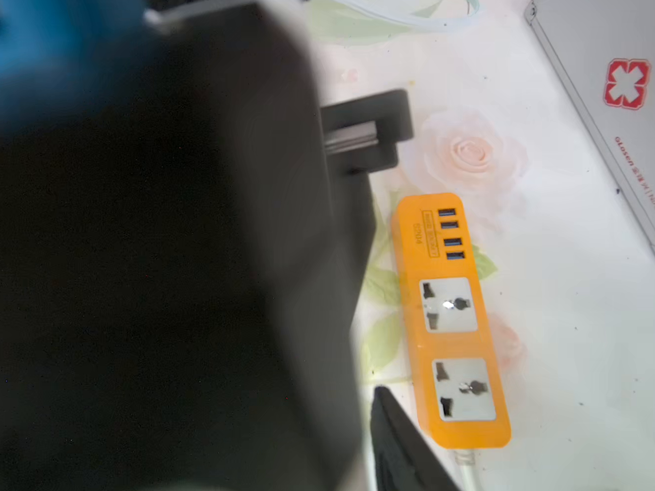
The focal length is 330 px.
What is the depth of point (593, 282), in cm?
25.3
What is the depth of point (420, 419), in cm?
22.9
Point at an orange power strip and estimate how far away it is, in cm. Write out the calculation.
Pixel: (458, 386)
Edges: (406, 332), (486, 315)
Apparent span = √((486 − 406)² + (332 − 315)²) = 82 px
Physical span ≈ 5.4 cm
Depth = focal length × physical span / apparent span = 330 × 5.4 / 82 = 21.7 cm
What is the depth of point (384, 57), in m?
0.338
